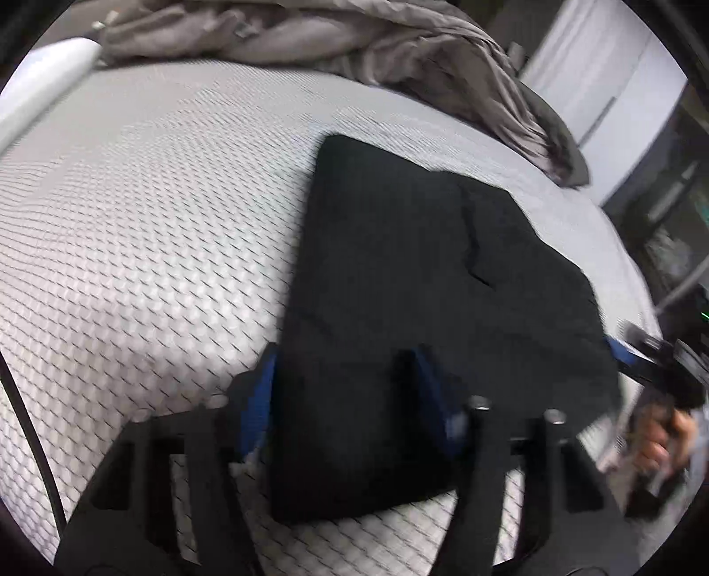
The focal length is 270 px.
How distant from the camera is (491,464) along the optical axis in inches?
2.02

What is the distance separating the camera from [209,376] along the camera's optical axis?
13.3 centimetres

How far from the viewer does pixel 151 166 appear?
0.199 m

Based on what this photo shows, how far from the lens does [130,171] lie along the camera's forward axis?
7.36 inches

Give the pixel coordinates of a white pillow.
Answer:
(40, 84)

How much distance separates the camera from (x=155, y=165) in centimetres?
20.0

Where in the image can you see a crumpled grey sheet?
(354, 49)

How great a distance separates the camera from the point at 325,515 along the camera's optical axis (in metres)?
0.104

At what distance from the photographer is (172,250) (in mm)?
163

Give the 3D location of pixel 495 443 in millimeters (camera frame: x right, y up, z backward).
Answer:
(40, -43, -58)

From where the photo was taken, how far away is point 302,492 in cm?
10.9

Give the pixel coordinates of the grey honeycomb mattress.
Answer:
(155, 222)
